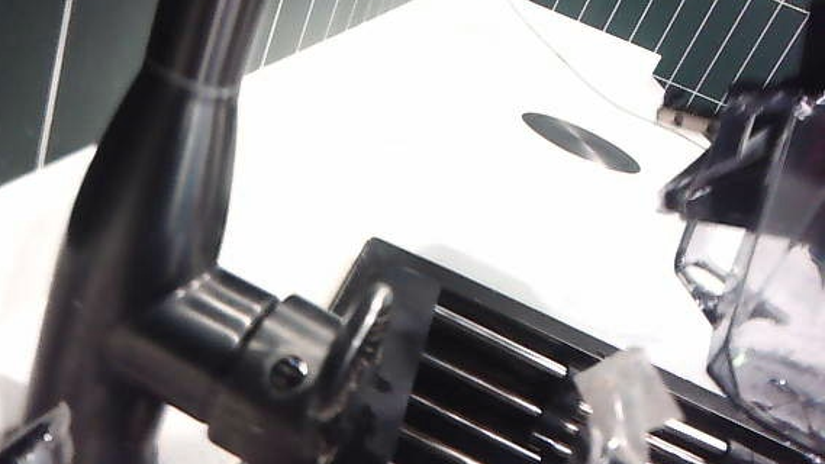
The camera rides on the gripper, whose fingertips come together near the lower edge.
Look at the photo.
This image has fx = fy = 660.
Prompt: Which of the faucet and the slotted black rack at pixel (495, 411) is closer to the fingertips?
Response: Closest is the faucet.

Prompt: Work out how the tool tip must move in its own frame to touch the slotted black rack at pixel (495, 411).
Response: The gripper should go 0.081 m to the right, 0.235 m down and 0.222 m forward.

